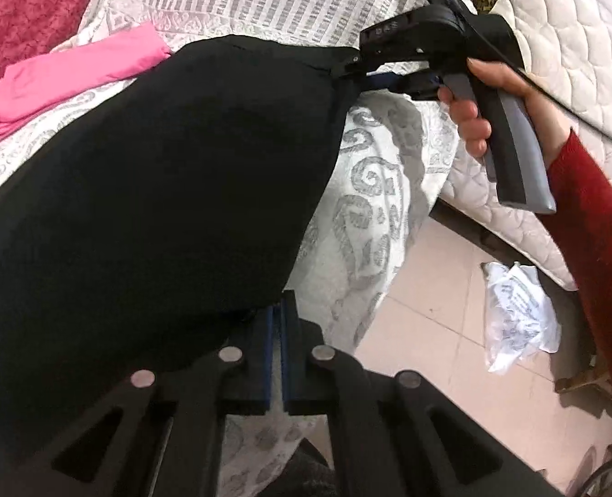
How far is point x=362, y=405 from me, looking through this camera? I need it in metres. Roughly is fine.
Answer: About 0.06 meters
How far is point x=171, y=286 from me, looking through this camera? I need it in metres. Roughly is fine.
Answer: About 0.11 meters
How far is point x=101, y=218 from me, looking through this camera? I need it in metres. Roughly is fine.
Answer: About 0.12 meters
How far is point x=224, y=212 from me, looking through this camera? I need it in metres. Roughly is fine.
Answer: About 0.13 meters
